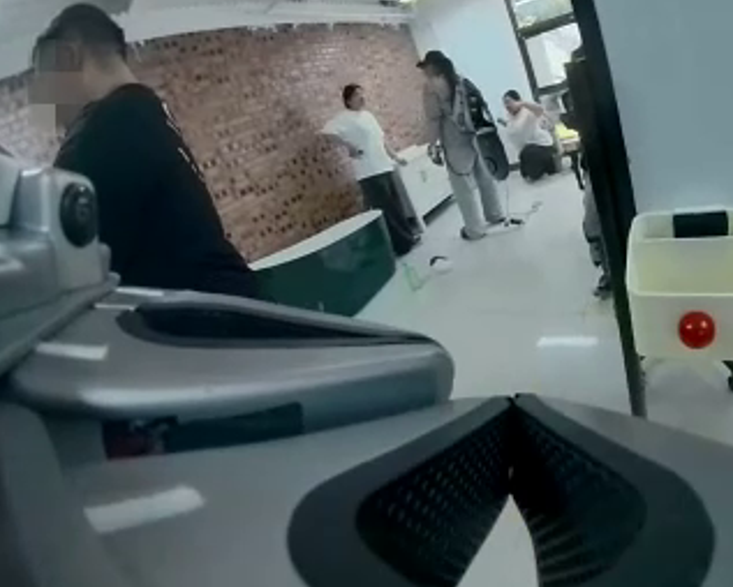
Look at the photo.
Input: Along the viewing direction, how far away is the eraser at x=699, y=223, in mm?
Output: 205 millimetres.
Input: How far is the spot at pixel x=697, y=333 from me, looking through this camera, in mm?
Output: 191 millimetres.
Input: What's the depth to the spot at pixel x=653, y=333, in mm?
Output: 225 millimetres.
